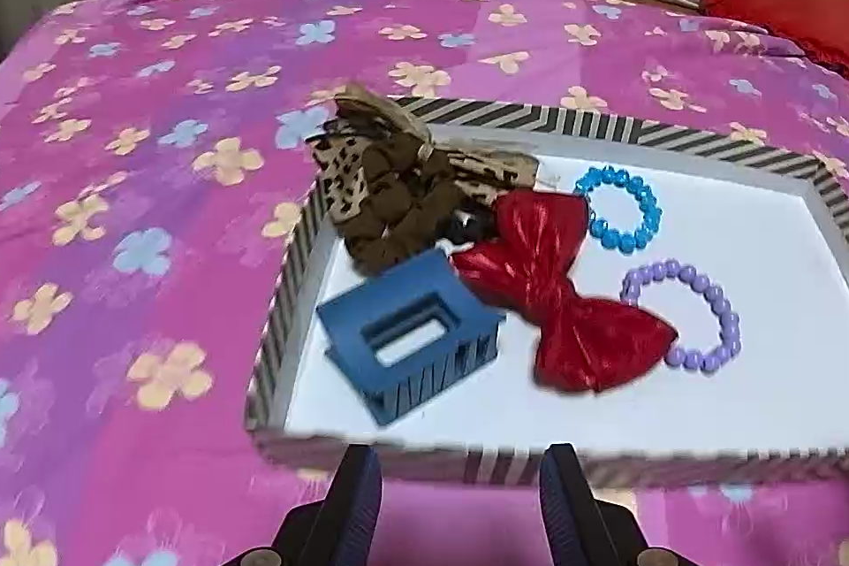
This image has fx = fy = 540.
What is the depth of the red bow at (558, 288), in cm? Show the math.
Physical size ≈ 10.8 cm
Edges: (496, 201), (627, 384)
Size in the image = √((627 − 496)² + (384 − 201)²) = 225 px
Distance = focal length × physical size / size in the image = 540 × 10.8 / 225 = 25.9 cm
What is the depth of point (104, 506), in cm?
18.4
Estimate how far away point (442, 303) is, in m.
0.23
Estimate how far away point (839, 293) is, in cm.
28.8
